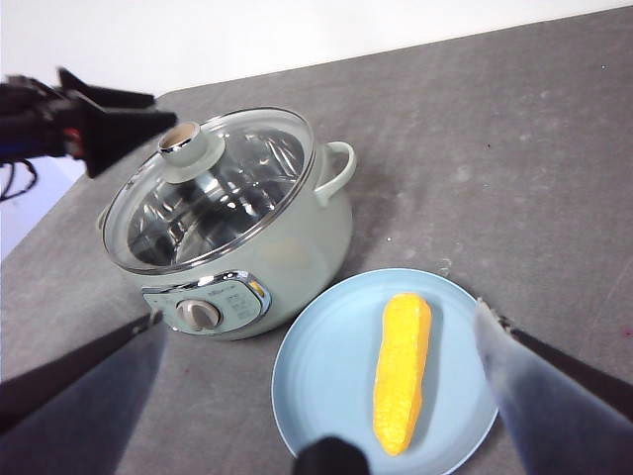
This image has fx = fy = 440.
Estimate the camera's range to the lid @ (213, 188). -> 52.7 centimetres
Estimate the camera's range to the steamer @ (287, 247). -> 40.0 centimetres
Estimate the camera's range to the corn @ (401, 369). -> 35.2 centimetres
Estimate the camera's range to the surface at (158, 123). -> 43.6 centimetres
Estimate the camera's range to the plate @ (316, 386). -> 40.5 centimetres
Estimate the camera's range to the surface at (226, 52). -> 90.7 centimetres
